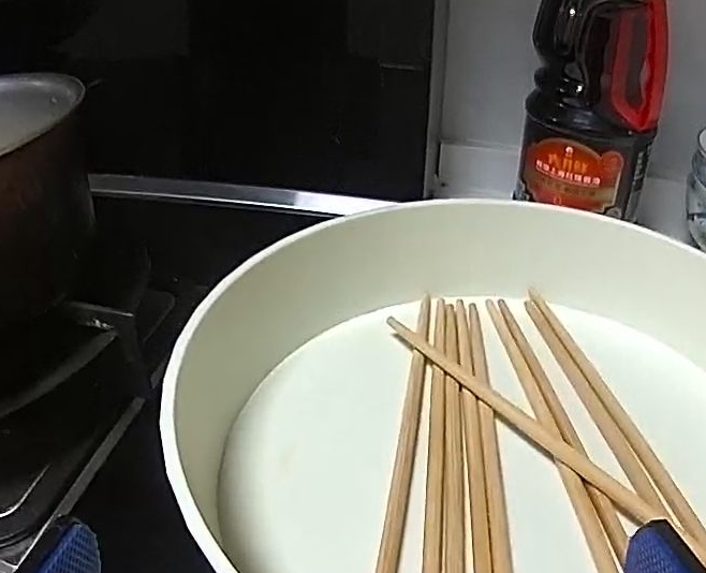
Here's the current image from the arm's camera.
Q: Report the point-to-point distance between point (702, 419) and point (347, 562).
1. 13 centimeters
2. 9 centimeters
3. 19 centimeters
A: 3. 19 centimeters
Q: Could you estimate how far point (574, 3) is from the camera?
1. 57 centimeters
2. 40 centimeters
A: 2. 40 centimeters
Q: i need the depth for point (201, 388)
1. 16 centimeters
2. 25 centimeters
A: 2. 25 centimeters
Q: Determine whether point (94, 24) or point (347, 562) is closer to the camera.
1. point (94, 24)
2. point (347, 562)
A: 2. point (347, 562)
